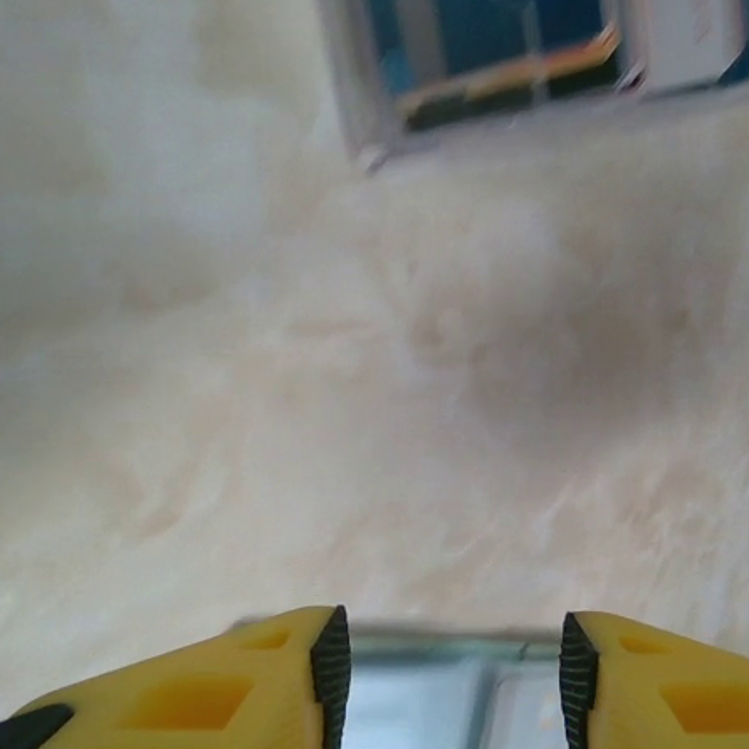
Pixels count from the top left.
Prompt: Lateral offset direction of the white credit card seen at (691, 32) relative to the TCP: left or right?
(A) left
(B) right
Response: B

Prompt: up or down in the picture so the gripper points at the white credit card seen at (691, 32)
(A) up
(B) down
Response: A

